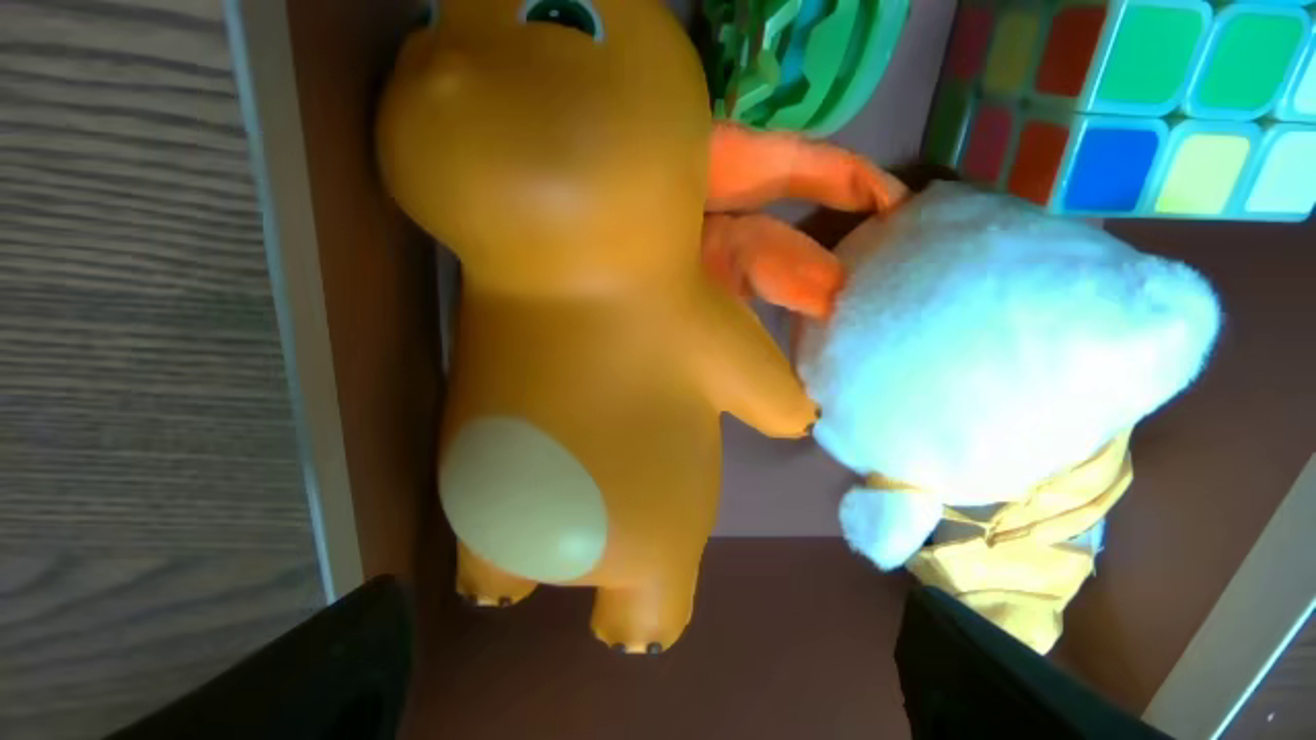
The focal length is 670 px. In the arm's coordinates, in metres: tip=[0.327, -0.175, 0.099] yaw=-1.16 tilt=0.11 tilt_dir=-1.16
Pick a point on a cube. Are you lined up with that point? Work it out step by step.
Cube: at (1230, 79)
Going straight down, the gripper lands at: (635, 452)
Gap right in the picture ≈ 0.110 m
Gap up in the picture ≈ 0.068 m
Picture right, in the arm's axes = (cos(yaw), sin(yaw)) = (cos(-1.16), sin(-1.16)) = (0.399, -0.917)
Picture up, in the arm's axes = (-sin(yaw), cos(yaw)) = (0.917, 0.399)
Move = gap right * picture right + gap up * picture up = 0.110 * (0.399, -0.917) + 0.068 * (0.917, 0.399) = (0.106, -0.074) m
New position = tip + move = (0.327, -0.175) + (0.106, -0.074) = (0.433, -0.249) m
Distance to move = sqrt(0.106^2 + (-0.074)^2) = 0.129 m
Lined up (within 0.02 m)? 0.129 >= 0.02, so no
